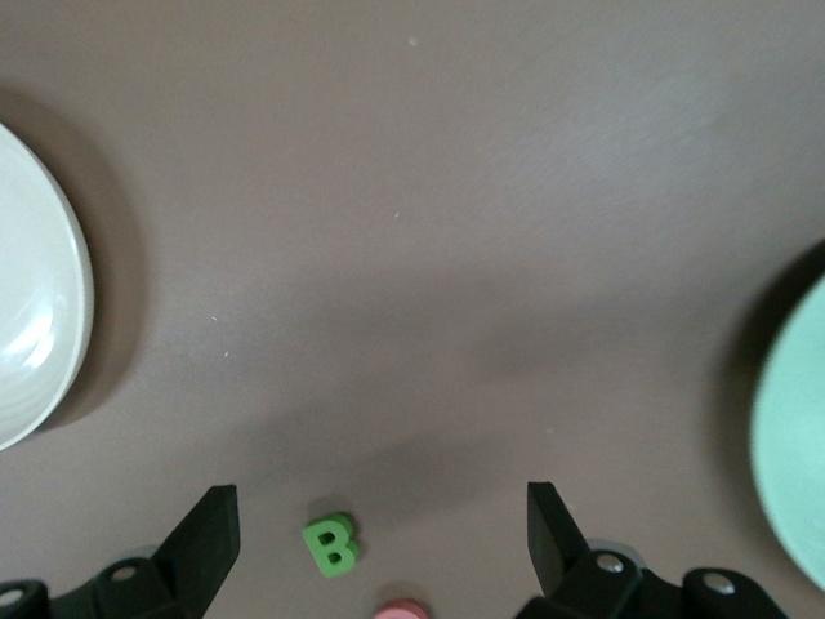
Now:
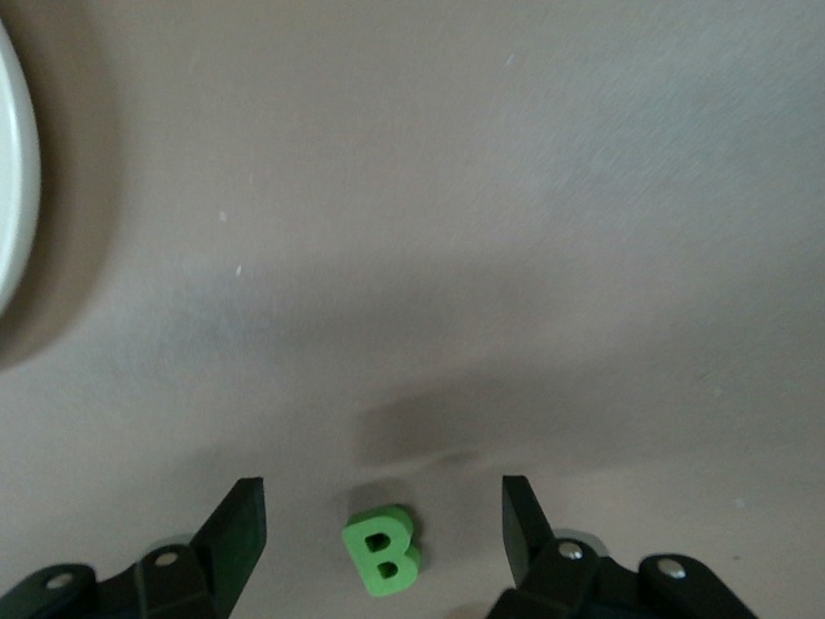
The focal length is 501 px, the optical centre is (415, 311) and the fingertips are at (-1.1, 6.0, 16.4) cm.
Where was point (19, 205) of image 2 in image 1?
[84, 295]
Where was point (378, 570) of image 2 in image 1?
[328, 558]
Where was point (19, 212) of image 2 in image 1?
[84, 299]
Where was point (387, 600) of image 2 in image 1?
[334, 579]
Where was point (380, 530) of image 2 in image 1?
[328, 530]
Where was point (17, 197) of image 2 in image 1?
[81, 291]
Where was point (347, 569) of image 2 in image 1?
[306, 556]
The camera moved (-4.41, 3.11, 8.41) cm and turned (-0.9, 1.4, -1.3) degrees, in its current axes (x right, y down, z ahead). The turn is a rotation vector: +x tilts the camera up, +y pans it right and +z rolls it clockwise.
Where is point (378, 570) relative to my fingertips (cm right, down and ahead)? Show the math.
Same point in image 1: (328, 558)
Lens distortion: small
Without the rotation = (328, 558) rotated by (0.9, -1.4, 1.3) degrees = (311, 547)
Shift in x = 311 - 378 = -67 px
Pixels from centre = 311 - 415 = -104 px
Depth = (focal length * move right - pixels from centre * move ahead) / shift = (501 * (-4.41) - (-104) * 8.41) / (-67) = (-2209.41 - (-874.64)) / (-67) = -1334.77 / (-67) = 19.9 cm
Right of the camera = (x - centre x) * depth / focal length = (378 - 415) * 19.9 / 501 = -1.5 cm
Down from the camera = (y - centre y) * depth / focal length = (570 - 311) * 19.9 / 501 = 10.3 cm
Offset = (right, down, depth) - fingertips = (-1.5, 10.3, 19.9) - (-1.1, 6.0, 16.4) = (-0.4, 4.3, 3.5) cm
Would closing now pinch that exact spot? no
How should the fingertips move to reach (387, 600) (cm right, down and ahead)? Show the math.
Same point in image 1: (334, 579)
Lens distortion: small
Without the rotation = (334, 579) rotated by (0.9, -1.4, 1.3) degrees = (316, 568)
Shift in x = 316 - 387 = -71 px
Pixels from centre = 316 - 415 = -99 px
Depth = (focal length * move right - pixels from centre * move ahead) / shift = (501 * (-4.41) - (-99) * 8.41) / (-71) = (-2209.41 - (-832.59)) / (-71) = -1376.82 / (-71) = 19.4 cm
Right of the camera = (x - centre x) * depth / focal length = (387 - 415) * 19.4 / 501 = -1.1 cm
Down from the camera = (y - centre y) * depth / focal length = (600 - 311) * 19.4 / 501 = 11.2 cm
Offset = (right, down, depth) - fingertips = (-1.1, 11.2, 19.4) - (-1.1, 6.0, 16.4) = (0.0, 5.2, 3.0) cm
Would closing now pinch that exact spot? no
